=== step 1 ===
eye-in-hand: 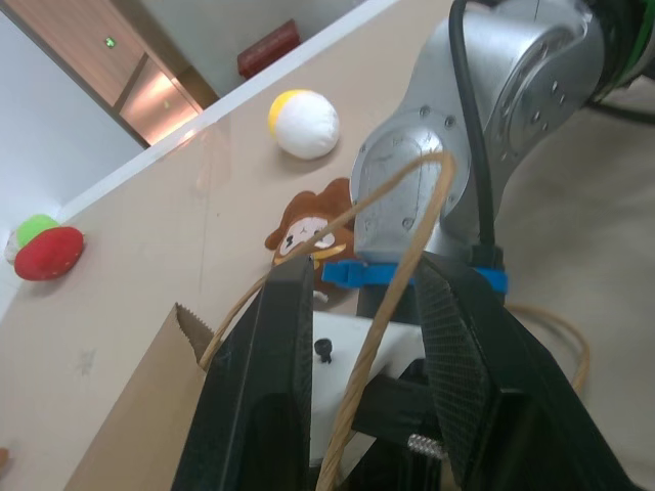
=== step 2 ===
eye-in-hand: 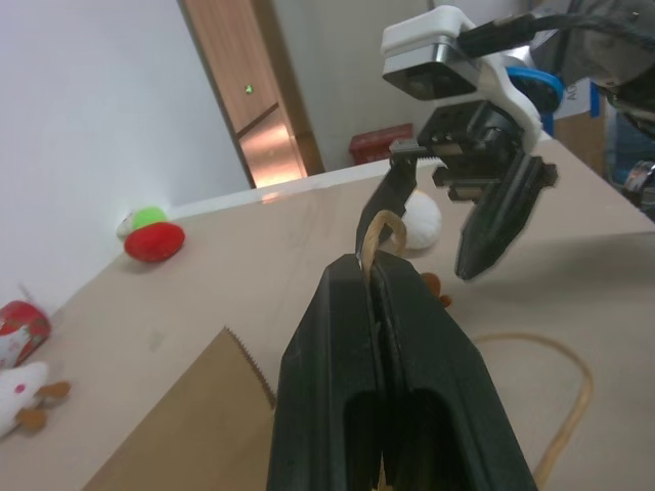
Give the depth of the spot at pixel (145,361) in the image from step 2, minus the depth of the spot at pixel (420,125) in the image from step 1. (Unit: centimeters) 26.5 centimetres
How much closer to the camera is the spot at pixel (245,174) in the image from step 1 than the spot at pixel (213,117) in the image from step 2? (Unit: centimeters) 63.9 centimetres
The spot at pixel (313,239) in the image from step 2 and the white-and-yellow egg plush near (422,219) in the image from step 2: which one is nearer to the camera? the white-and-yellow egg plush near (422,219) in the image from step 2
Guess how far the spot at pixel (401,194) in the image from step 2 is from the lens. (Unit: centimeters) around 26.3 centimetres
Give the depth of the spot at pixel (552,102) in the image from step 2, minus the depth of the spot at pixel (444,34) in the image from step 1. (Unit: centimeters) 5.6 centimetres
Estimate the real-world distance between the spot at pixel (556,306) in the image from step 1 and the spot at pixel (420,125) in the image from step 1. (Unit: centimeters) around 12.0 centimetres
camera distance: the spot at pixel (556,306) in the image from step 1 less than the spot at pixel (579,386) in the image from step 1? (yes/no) no
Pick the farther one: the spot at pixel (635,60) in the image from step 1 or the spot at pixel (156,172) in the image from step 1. the spot at pixel (156,172) in the image from step 1
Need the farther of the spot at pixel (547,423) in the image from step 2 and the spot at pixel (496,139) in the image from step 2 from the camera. the spot at pixel (547,423) in the image from step 2
